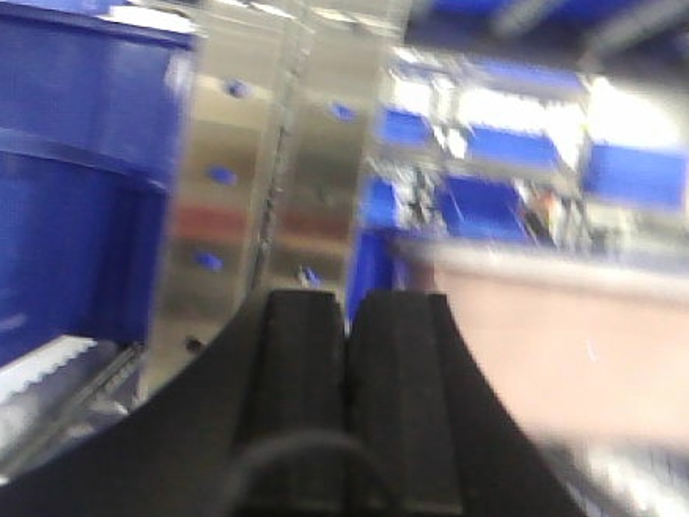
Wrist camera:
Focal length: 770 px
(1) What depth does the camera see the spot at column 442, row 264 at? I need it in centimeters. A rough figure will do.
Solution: It's roughly 62 centimeters from the lens.
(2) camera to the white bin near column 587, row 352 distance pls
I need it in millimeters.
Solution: Approximately 617 millimeters.
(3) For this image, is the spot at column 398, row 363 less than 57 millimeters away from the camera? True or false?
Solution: False
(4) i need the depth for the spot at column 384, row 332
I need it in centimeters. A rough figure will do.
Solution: 10 centimeters, roughly.
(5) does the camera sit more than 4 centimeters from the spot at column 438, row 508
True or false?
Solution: True
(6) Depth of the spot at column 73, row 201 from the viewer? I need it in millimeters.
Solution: About 613 millimeters.
